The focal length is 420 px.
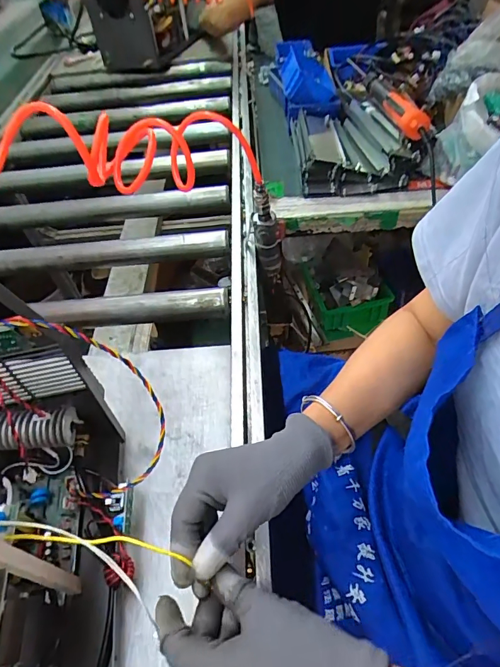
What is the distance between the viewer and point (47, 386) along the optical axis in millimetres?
438

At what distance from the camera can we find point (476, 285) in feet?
0.99

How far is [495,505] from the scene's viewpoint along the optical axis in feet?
0.99

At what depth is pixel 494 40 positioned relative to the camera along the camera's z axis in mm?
767

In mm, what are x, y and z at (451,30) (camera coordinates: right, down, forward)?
(429, -645, 893)

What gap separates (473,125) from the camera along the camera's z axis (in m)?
0.68

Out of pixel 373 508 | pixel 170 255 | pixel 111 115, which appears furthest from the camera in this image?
pixel 111 115

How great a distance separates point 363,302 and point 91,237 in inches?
33.03

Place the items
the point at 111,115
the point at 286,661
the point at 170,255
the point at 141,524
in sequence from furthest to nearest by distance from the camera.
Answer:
the point at 111,115 → the point at 170,255 → the point at 141,524 → the point at 286,661

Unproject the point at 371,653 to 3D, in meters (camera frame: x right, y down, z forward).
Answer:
(0.080, 0.210, 0.276)

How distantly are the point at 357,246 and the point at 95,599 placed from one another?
939 millimetres

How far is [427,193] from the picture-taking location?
0.72m

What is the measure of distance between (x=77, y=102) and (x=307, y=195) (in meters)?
1.01

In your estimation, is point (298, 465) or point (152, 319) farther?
point (152, 319)

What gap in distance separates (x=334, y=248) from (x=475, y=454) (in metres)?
0.81

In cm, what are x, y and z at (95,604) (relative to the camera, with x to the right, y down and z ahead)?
(-14.6, 25.5, 39.4)

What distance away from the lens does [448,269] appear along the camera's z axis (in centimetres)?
36.3

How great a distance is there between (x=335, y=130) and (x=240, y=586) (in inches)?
31.33

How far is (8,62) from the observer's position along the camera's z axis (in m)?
1.70

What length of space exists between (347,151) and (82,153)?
0.48m

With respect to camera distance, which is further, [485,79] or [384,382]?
[485,79]

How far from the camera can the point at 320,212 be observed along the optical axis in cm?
72.0

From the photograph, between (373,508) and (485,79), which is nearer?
(373,508)
